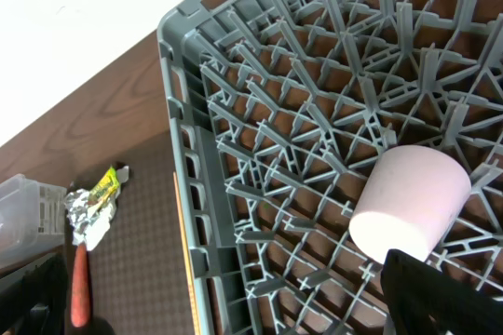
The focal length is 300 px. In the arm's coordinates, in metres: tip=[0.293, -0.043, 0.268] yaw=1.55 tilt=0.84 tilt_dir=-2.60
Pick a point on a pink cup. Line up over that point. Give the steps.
Pink cup: at (418, 186)
Spot straight below the gripper: (357, 254)
Error right in the image ≈ 0.061 m
Error up in the image ≈ 0.054 m
Image right, in the arm's axes = (cos(yaw), sin(yaw)) = (cos(1.55), sin(1.55)) = (0.021, 1.000)
Image up, in the arm's axes = (-sin(yaw), cos(yaw)) = (-1.000, 0.021)
Move = error right × image right + error up × image up = 0.061 × (0.021, 1.000) + 0.054 × (-1.000, 0.021) = (-0.053, 0.062) m
Target = tip + move = (0.293, -0.043) + (-0.053, 0.062) = (0.240, 0.019) m
Distance to move = √((-0.053)² + 0.062²) = 0.082 m
Lined up to begin with (within 0.02 m)? 0.082 ≥ 0.02, so no
